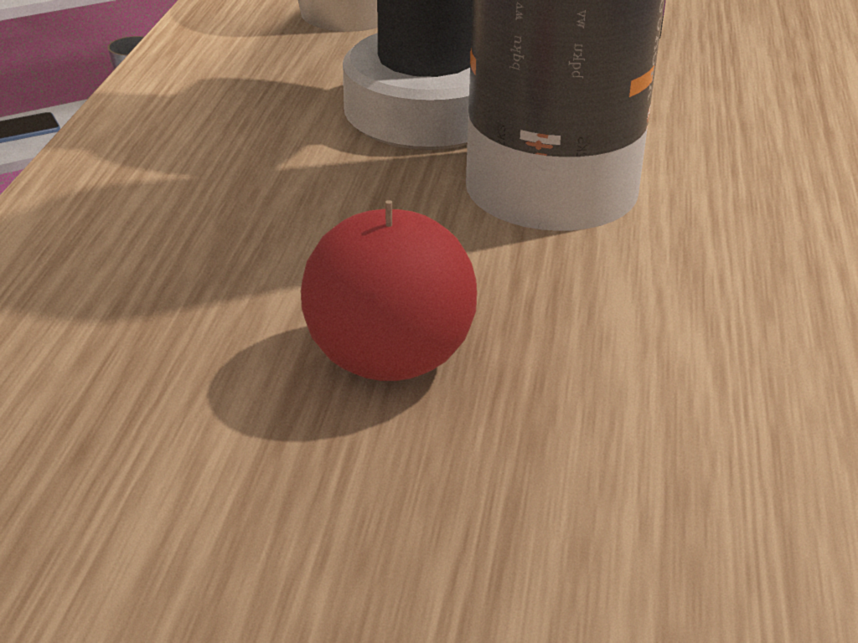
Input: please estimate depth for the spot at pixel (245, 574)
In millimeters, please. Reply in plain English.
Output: The picture puts the spot at pixel (245, 574) at a depth of 409 millimetres.
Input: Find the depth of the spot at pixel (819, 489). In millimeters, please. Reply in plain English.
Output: The spot at pixel (819, 489) appears at a camera distance of 447 millimetres.
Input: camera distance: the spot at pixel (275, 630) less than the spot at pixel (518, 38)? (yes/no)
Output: yes
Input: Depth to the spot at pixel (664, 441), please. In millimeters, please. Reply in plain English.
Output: Looking through the camera, the spot at pixel (664, 441) is about 467 millimetres away.
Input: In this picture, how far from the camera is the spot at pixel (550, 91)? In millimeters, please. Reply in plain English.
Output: From the viewpoint of this photo, the spot at pixel (550, 91) is 549 millimetres away.
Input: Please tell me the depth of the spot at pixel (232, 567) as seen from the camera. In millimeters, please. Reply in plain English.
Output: The distance from the camera to the spot at pixel (232, 567) is 411 millimetres.
